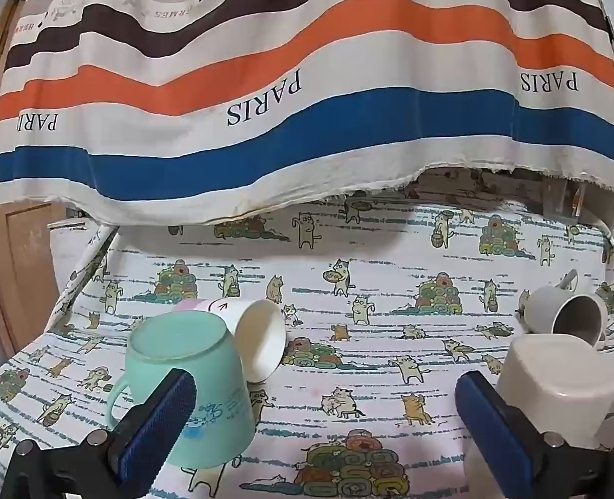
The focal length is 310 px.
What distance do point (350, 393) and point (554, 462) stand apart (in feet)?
0.733

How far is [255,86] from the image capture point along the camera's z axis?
37.9cm

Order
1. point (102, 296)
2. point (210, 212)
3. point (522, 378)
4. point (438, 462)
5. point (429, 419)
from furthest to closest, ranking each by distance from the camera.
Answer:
1. point (102, 296)
2. point (210, 212)
3. point (429, 419)
4. point (438, 462)
5. point (522, 378)

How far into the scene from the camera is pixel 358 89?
299mm

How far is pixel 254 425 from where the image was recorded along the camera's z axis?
0.674ft

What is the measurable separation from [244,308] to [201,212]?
0.548ft

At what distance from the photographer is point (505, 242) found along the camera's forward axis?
406 mm

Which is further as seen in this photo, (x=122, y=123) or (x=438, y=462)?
(x=122, y=123)

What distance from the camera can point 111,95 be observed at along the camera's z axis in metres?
0.339

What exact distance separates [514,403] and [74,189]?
25.77 inches

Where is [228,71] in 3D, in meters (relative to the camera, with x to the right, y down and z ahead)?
(-0.113, -0.254, 0.376)

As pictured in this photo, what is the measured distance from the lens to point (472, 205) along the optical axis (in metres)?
0.457

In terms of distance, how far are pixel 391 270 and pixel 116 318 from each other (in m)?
0.433

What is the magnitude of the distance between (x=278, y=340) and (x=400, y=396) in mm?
132

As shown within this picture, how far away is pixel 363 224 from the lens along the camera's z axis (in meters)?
0.424

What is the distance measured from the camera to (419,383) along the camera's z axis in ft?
0.852

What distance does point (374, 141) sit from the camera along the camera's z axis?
309 millimetres

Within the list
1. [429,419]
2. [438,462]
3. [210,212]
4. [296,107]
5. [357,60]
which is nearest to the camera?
[438,462]

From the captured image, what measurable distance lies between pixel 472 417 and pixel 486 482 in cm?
9.8

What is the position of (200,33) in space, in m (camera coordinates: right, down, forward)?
(-0.164, -0.333, 0.364)

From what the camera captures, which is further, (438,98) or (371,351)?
(438,98)

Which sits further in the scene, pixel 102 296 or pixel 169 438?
pixel 102 296

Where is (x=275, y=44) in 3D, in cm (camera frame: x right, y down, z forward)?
(-4.7, -29.1, 36.5)
